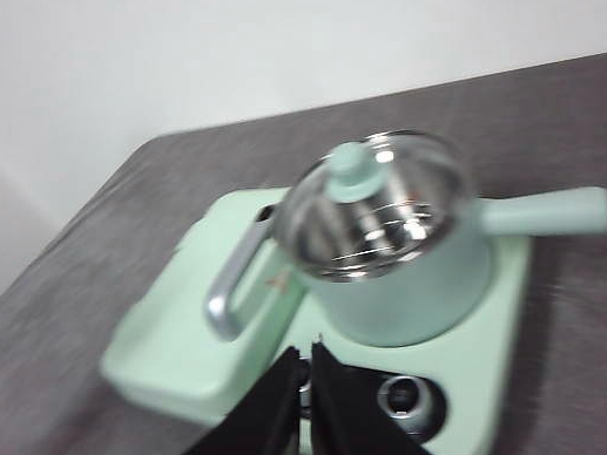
Query: Let me know the depth of the surface at [501, 351].
Result: 36.8 centimetres
Query: distance camera the surface at [377, 366]
Result: 40.0 centimetres
Query: How far back from the lens is the surface at [283, 393]?
Result: 9.6 centimetres
Query: Please tell me the depth of the surface at [240, 45] as seen from the camera.
Result: 88.3 centimetres
Query: Checking: how far is the surface at [240, 45] from the surface at [324, 364]?
Result: 84.9 centimetres
Query: Is the surface at [324, 364] further back in the scene than the surface at [411, 335]? Yes or no?
Result: no
Query: Distance of the surface at [371, 440] from the lens?
Result: 8.0 centimetres
Query: Compute the norm of the vector from the surface at [283, 393] to the surface at [501, 351].
Result: 31.1 centimetres
